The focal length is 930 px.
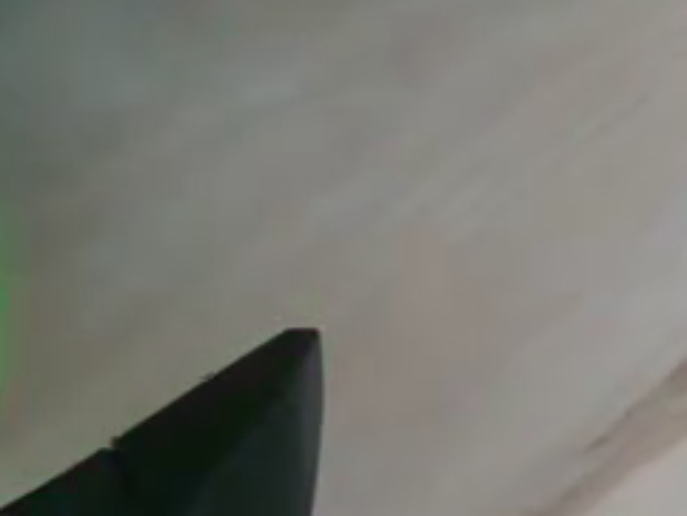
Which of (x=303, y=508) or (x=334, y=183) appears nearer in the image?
(x=303, y=508)

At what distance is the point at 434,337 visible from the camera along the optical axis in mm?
156

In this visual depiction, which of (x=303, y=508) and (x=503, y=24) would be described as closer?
(x=303, y=508)

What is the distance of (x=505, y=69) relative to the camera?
6.18 inches

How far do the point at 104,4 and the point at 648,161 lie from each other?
99 mm

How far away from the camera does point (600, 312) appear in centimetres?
16.6

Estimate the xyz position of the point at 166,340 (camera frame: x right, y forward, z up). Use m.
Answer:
(-0.026, 0.142, -0.012)

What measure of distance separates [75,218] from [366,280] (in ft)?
0.149

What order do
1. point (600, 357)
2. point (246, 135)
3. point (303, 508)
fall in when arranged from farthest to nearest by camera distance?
point (600, 357) → point (246, 135) → point (303, 508)

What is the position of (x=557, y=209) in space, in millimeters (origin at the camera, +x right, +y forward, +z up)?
(39, 162, 9)

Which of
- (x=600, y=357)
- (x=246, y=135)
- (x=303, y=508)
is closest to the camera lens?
(x=303, y=508)

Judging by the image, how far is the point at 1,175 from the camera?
0.437 feet

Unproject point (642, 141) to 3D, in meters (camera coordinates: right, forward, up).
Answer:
(0.056, 0.167, 0.022)

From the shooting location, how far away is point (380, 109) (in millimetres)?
150

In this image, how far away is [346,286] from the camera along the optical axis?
15.1 cm

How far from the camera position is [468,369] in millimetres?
158

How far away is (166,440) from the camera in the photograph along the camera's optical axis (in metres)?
0.079

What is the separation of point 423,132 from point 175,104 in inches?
1.59

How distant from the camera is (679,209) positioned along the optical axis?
171mm

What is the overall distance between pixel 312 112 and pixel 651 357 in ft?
0.261

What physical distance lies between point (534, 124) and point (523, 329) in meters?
0.036
